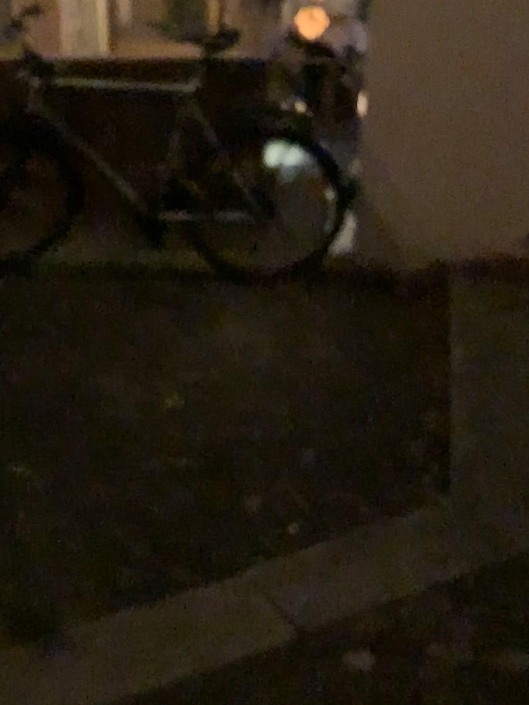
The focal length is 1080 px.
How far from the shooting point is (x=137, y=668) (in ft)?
7.49

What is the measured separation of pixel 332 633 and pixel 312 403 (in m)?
1.29

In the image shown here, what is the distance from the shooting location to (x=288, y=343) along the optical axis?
4023 millimetres

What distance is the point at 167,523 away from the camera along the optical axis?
9.77ft

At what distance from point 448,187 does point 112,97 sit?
4.77ft

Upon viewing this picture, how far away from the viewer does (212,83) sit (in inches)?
178

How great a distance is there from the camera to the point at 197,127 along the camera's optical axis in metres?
4.55

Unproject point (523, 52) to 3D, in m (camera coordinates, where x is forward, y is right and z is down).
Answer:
(4.14, 0.99, -1.15)

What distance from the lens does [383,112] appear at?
4.31 metres

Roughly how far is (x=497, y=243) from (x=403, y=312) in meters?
0.53

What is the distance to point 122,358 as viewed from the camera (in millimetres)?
3897

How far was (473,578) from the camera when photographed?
8.44 ft

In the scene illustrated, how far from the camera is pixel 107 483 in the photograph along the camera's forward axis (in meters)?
3.16

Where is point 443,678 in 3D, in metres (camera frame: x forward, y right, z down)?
(2.25, 0.36, 0.66)

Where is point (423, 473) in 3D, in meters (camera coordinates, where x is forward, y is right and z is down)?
(3.15, 0.45, 0.35)
